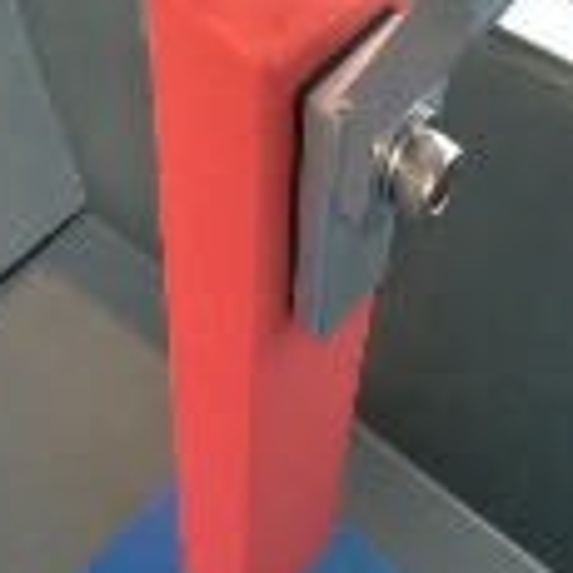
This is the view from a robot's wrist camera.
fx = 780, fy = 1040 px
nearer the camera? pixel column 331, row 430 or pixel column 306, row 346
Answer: pixel column 306, row 346
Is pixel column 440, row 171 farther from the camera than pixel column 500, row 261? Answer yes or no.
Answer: no
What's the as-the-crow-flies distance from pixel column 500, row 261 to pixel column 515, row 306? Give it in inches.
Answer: 0.6
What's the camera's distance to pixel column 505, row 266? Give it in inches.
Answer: 12.7
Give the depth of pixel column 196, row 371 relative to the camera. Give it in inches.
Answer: 6.6
